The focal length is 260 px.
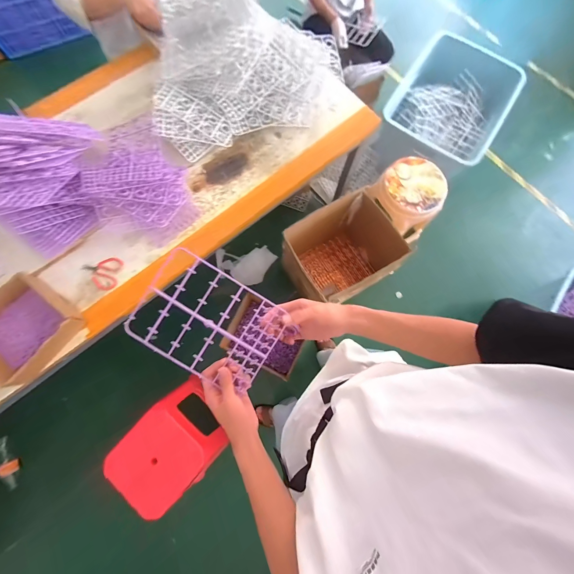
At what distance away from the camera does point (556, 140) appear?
1437mm

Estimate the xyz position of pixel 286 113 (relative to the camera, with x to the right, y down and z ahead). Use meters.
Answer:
(-0.001, -0.543, 0.826)

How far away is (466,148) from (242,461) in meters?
1.534

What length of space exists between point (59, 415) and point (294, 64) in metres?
1.873

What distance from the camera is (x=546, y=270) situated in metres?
1.432

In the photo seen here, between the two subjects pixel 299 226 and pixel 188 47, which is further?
pixel 299 226

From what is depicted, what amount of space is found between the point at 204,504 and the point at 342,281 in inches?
72.18

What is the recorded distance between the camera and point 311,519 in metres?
0.338

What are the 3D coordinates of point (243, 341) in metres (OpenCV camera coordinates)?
(-0.073, 0.092, 0.443)

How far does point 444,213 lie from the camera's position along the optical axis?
1.638m

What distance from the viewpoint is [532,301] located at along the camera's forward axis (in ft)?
4.838

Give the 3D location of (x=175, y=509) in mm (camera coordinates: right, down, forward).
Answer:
(-724, 1446, 1716)

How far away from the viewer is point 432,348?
422 mm

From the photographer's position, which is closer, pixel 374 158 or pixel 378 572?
pixel 378 572

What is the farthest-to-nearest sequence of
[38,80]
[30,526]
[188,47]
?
[38,80]
[30,526]
[188,47]

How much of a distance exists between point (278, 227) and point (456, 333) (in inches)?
47.36

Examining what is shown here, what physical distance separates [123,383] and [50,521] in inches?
25.97

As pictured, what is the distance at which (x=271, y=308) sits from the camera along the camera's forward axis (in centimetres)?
45.2

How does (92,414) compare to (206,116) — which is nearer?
(206,116)

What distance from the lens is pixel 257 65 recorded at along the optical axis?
76.8 cm

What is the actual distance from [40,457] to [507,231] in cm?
269.6

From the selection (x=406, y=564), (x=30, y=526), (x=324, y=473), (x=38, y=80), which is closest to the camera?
(x=406, y=564)

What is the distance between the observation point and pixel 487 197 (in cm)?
148.6
